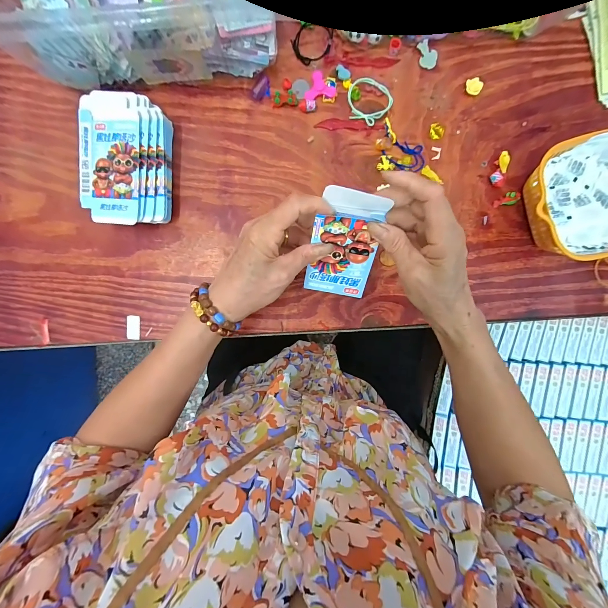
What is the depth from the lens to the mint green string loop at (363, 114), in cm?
37.9
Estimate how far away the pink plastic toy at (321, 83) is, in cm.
38.3
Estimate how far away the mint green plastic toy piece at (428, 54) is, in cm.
38.1
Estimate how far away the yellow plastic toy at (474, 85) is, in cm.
38.4
